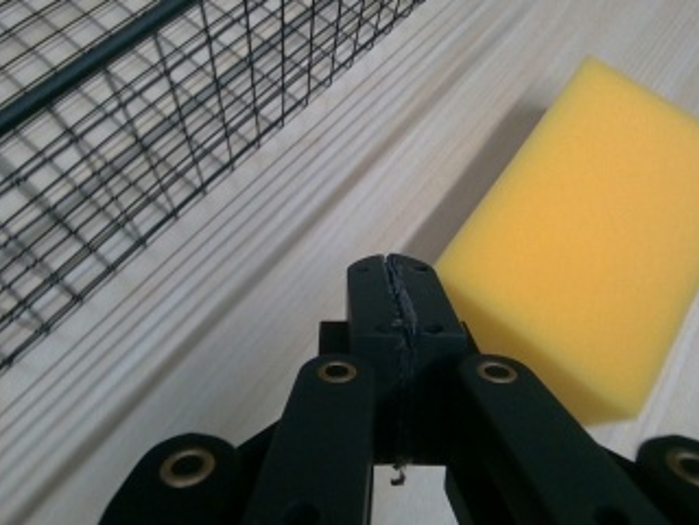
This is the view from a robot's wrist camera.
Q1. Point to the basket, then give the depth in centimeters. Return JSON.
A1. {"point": [46, 165], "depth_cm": 16.6}

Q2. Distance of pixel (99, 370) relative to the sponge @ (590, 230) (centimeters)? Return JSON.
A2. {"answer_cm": 15.9}

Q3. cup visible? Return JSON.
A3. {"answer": false}

